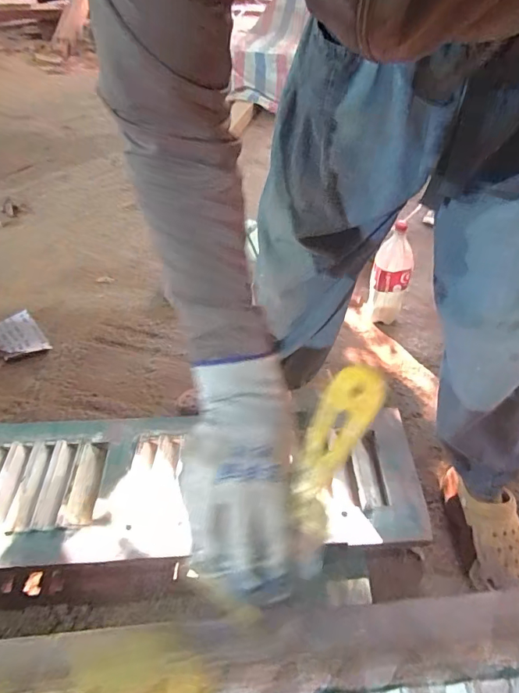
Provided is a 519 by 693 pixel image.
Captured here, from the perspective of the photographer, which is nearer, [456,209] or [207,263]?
[207,263]

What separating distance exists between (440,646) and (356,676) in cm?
6.2

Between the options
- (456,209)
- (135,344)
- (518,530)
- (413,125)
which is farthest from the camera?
(135,344)

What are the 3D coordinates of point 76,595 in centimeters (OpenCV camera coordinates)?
(-30.4, 41.7, 81.0)

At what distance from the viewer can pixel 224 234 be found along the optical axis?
34.6 cm

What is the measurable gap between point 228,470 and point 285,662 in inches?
5.21

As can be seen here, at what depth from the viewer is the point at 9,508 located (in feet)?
2.653

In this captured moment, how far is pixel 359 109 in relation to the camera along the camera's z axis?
0.484 m

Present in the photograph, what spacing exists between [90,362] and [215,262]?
0.928m

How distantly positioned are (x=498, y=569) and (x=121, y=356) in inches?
36.91

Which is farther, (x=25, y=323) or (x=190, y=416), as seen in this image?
(x=25, y=323)

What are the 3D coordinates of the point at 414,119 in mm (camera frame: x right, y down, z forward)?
(157, -229, 450)

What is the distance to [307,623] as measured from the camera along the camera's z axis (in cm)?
32.7

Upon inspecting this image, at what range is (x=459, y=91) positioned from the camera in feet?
1.357

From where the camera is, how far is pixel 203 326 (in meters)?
0.343

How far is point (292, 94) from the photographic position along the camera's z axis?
0.560m

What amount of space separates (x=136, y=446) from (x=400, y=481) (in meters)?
0.495

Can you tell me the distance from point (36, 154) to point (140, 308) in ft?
3.706

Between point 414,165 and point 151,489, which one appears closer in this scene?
point 414,165

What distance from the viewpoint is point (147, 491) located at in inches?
32.61

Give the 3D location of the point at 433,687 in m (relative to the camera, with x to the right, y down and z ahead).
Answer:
(0.114, 0.220, 0.298)

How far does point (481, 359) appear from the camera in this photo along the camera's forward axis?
573 millimetres

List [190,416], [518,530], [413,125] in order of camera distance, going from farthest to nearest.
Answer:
[190,416], [518,530], [413,125]
